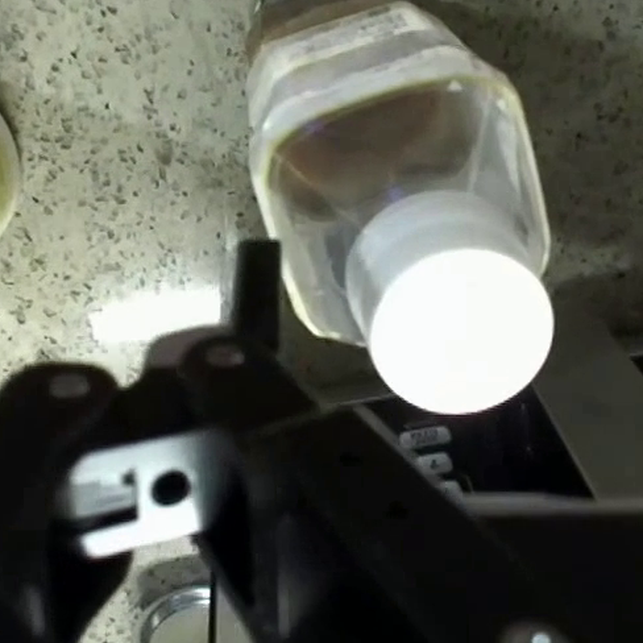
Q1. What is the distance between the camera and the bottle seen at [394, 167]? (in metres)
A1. 0.187 m.

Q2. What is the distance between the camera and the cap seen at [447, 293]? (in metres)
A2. 0.160 m.

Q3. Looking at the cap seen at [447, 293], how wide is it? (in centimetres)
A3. 3.0 cm.

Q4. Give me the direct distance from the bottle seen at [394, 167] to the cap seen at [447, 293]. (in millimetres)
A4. 36 mm.

